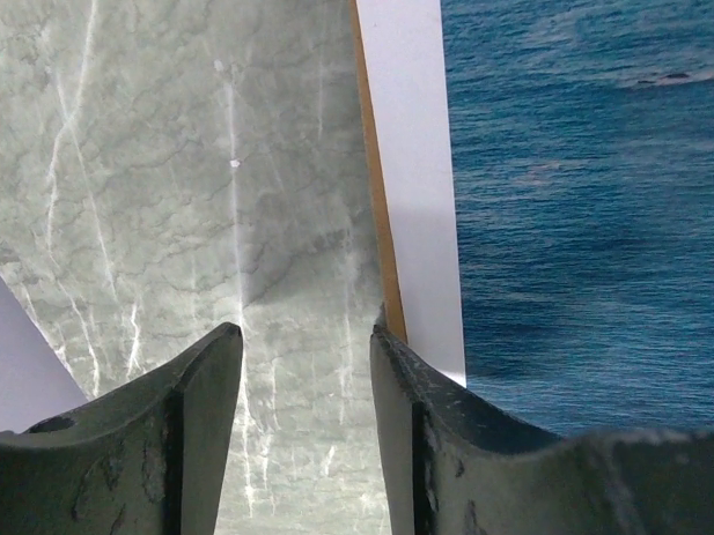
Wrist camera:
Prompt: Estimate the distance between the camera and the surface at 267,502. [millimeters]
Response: The camera is 222 mm from the surface at 267,502.

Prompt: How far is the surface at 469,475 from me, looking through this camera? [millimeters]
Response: Depth: 53 mm.

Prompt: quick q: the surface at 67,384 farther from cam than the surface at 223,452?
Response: yes

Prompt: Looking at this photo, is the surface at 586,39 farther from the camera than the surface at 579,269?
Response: no

